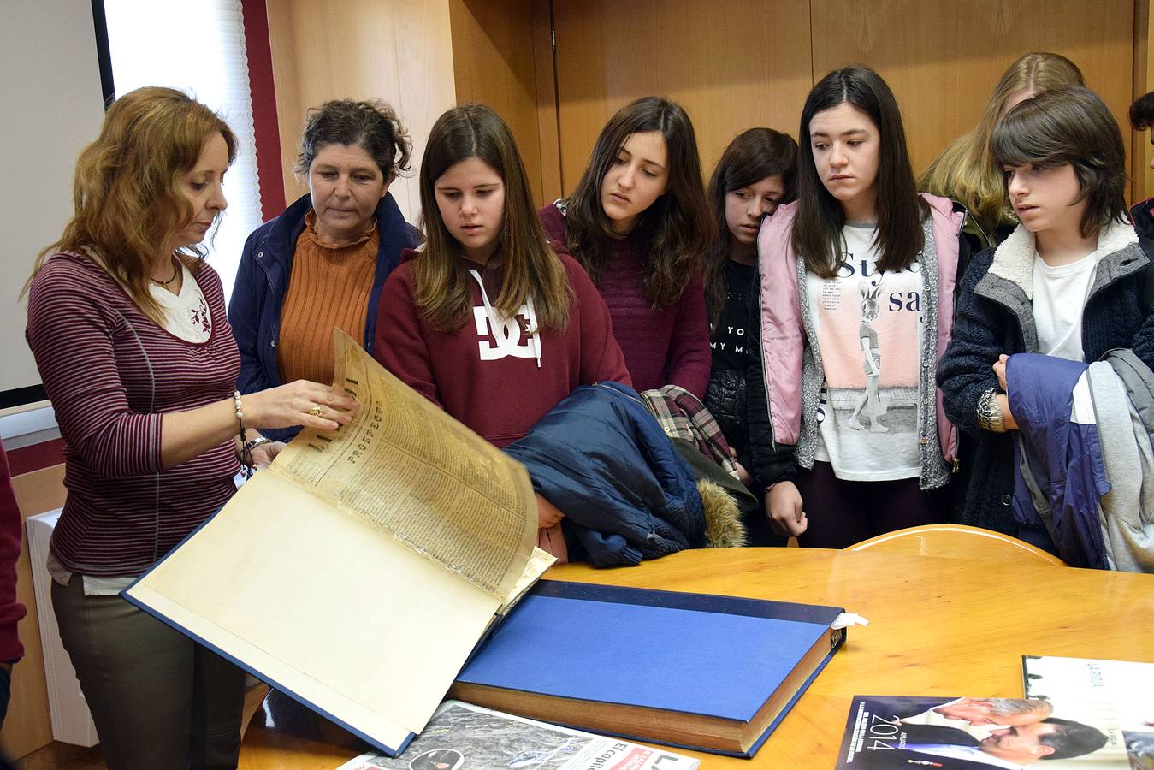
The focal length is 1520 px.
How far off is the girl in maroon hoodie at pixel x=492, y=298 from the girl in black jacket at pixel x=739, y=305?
80 cm

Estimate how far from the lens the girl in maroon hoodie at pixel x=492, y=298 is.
251 cm

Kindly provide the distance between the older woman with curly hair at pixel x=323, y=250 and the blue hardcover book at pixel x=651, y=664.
131 cm

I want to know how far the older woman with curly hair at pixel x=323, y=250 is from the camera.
293 cm

